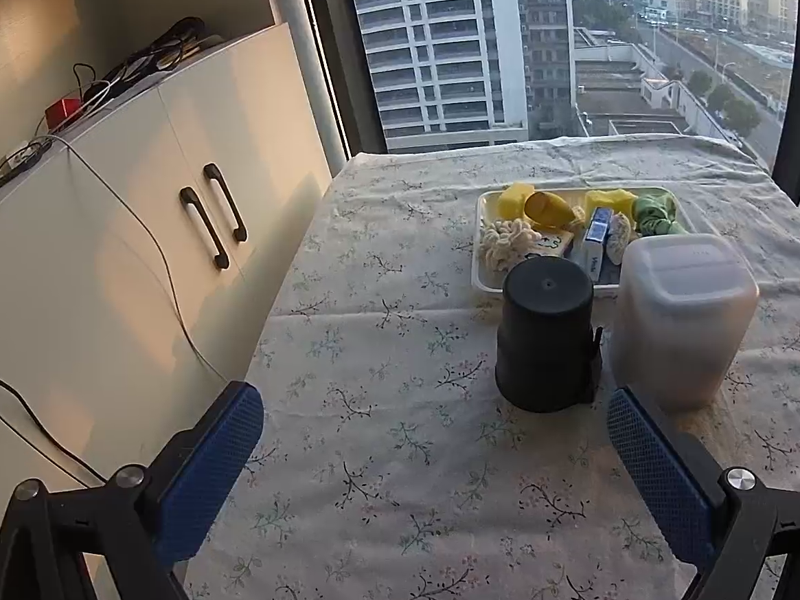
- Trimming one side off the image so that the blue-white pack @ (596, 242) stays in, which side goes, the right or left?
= left
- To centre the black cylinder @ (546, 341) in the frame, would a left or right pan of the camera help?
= right
